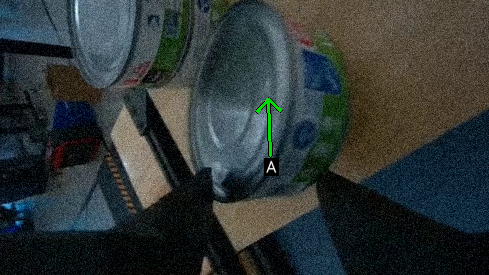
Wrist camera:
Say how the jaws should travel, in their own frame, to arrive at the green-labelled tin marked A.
To land the fingertips on the green-labelled tin marked A, translate the gripper 0.002 m left, 0.039 m up and 0.012 m back.

